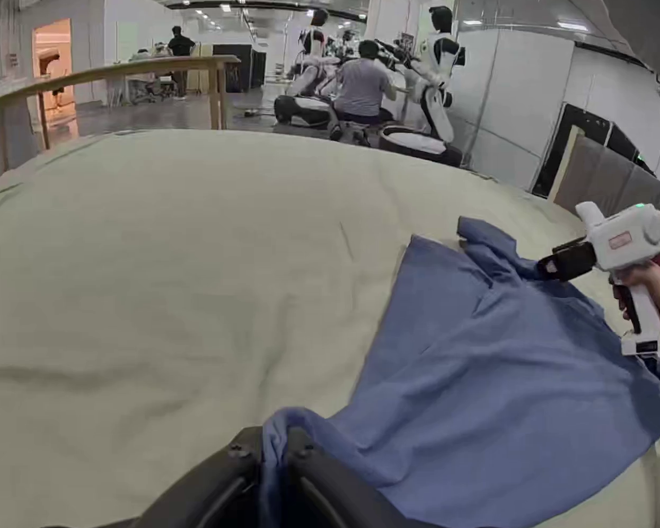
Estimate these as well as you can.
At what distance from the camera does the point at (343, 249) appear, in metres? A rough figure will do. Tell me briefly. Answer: Seen from the camera, the point at (343, 249) lies at a depth of 0.37 metres.
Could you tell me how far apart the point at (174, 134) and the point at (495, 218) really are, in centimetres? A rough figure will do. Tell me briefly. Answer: Straight-line distance, the point at (174, 134) to the point at (495, 218): 91 centimetres.
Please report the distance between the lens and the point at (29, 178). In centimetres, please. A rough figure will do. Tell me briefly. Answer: The z-distance from the camera to the point at (29, 178) is 44 centimetres.
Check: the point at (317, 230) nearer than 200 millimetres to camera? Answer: No
